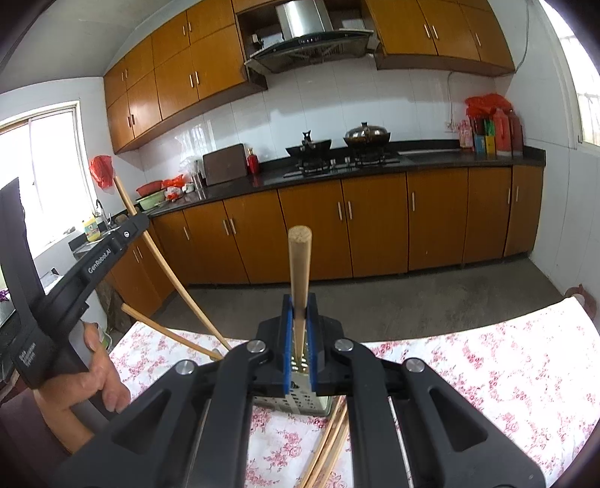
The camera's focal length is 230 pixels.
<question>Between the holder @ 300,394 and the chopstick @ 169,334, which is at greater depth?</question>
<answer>The more distant is the holder.</answer>
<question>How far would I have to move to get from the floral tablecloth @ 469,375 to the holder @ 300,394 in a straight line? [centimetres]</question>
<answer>About 27.1cm.</answer>
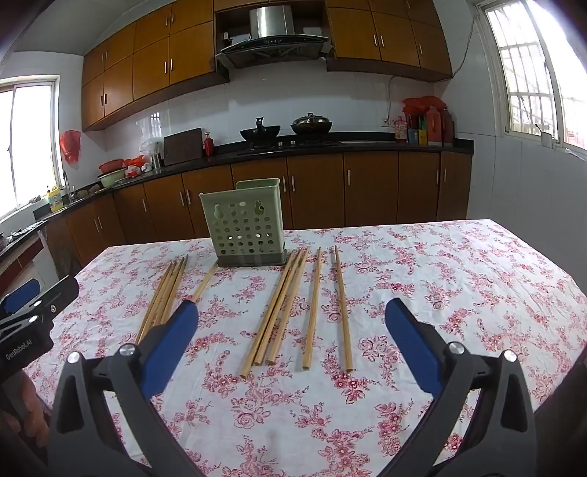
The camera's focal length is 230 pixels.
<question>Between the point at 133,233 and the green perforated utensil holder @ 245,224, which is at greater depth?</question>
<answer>The more distant is the point at 133,233.</answer>
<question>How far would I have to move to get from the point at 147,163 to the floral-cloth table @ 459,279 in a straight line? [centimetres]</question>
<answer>About 241.0cm.</answer>
